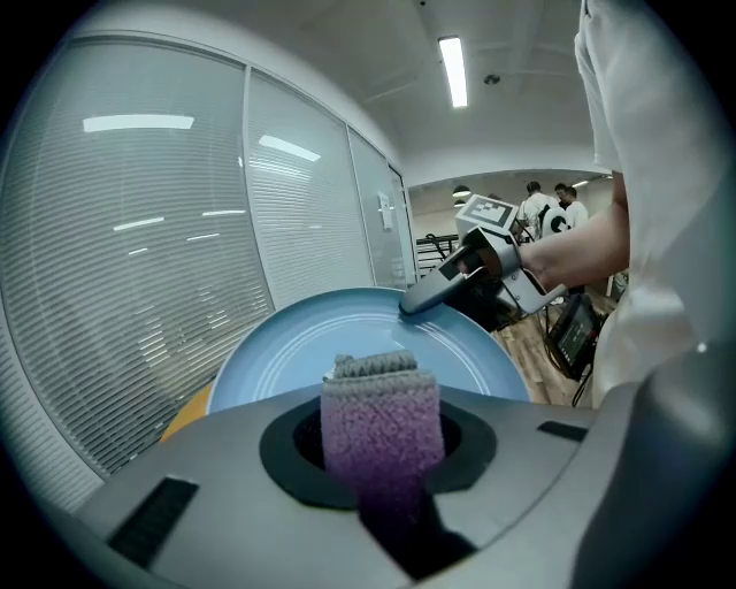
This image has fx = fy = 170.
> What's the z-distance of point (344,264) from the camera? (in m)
1.329
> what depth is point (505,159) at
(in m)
2.216
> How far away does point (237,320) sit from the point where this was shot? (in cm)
64.4
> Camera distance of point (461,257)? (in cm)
18.1
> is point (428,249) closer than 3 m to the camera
no
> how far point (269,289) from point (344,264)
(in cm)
65.5
